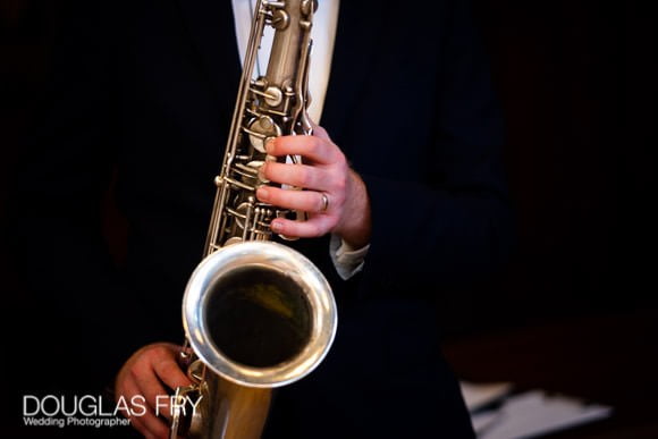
Set the gripper width for the saxophone bell rim: how wide is it, in mm? Just the number. 150
For a 63mm opening, is the saxophone bell seen at (259, 314) narrow enough? Write 1 for yes and 0 for no. 0
What's the camera's distance to the saxophone bell seen at (259, 314), in mm? Just the number. 1003
Along the viewing direction, how far away is the saxophone bell rim, in mm? Just the number. 990
